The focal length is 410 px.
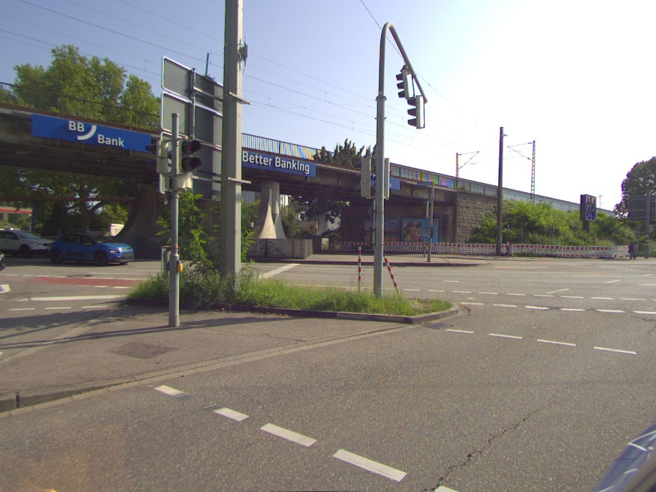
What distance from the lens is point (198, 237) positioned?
785 centimetres

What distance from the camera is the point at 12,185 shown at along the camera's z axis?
54.9 metres

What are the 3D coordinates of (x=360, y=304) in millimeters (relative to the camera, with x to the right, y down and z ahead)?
(632, 1121, 8099)

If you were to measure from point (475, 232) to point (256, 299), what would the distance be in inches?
1535

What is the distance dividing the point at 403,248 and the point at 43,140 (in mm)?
30715

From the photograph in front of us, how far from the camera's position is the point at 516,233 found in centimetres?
4123

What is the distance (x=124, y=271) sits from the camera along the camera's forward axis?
52.5 feet

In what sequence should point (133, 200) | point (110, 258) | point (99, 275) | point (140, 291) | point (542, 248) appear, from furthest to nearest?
point (542, 248), point (133, 200), point (110, 258), point (99, 275), point (140, 291)

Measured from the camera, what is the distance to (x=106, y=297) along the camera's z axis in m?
9.67

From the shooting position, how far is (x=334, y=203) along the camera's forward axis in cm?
5555

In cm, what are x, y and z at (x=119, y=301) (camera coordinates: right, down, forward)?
(-476, 122, 912)

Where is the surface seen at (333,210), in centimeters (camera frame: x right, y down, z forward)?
(79, -454, 5478)

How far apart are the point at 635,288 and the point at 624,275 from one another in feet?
14.2

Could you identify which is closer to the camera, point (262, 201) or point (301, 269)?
point (301, 269)

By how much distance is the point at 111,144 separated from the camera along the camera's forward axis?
752 inches

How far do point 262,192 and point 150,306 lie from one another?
18106 millimetres

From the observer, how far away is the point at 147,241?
24.3 meters

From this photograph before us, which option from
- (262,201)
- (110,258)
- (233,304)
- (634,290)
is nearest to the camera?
(233,304)

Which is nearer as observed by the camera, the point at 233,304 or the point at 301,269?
the point at 233,304

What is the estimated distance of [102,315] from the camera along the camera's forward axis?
7756mm

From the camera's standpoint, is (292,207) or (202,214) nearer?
(202,214)

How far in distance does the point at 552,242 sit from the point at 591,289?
2913 cm

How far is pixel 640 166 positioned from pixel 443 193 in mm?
32613
